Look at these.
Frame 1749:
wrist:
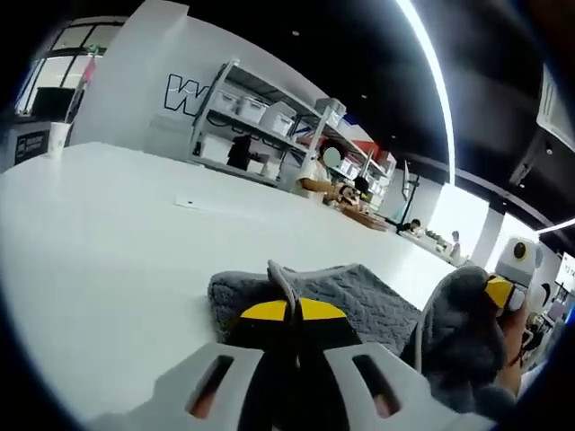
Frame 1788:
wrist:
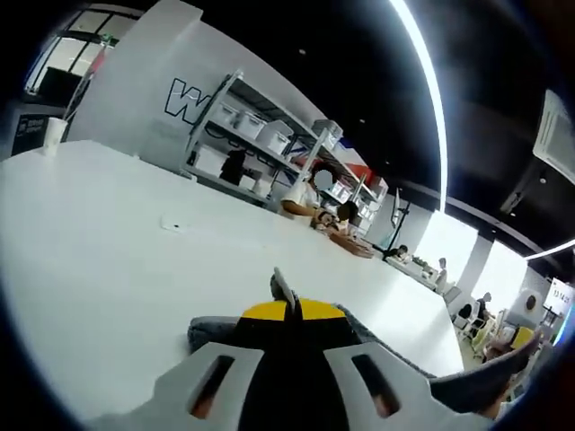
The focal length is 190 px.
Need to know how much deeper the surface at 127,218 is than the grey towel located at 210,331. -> Roughly 10.7 centimetres
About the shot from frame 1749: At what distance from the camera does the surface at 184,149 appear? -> Roughly 155.9 centimetres
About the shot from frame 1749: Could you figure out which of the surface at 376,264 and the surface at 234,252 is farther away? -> The surface at 376,264
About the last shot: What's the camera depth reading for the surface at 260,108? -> Roughly 232.7 centimetres
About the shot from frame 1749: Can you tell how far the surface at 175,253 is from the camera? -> Roughly 16.9 centimetres
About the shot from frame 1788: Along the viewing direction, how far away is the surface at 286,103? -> Roughly 271.0 centimetres
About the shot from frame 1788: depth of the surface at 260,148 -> Roughly 208.1 centimetres
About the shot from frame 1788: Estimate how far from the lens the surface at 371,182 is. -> Roughly 494.6 centimetres
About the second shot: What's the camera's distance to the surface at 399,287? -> Roughly 77.4 centimetres
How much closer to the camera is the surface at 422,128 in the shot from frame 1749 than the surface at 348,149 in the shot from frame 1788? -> 123.7 centimetres
